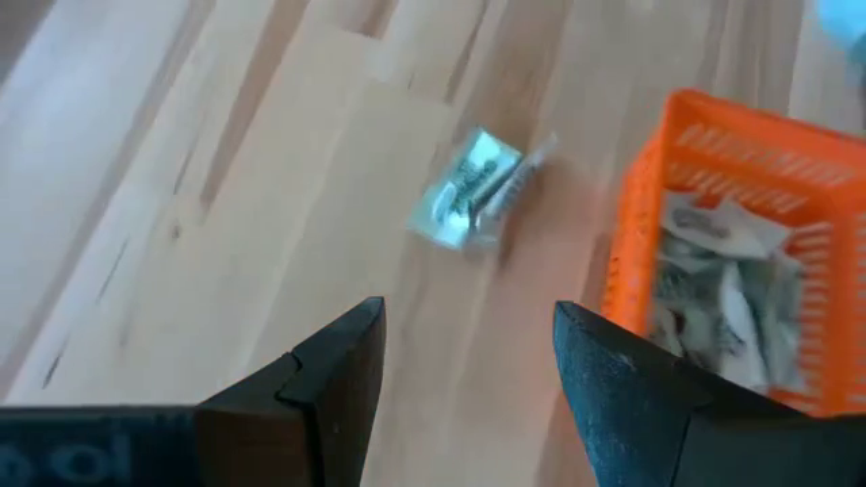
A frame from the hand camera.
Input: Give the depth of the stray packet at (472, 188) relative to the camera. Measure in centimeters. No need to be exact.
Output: 21
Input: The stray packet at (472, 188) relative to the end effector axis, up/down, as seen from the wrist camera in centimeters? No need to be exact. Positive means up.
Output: +1
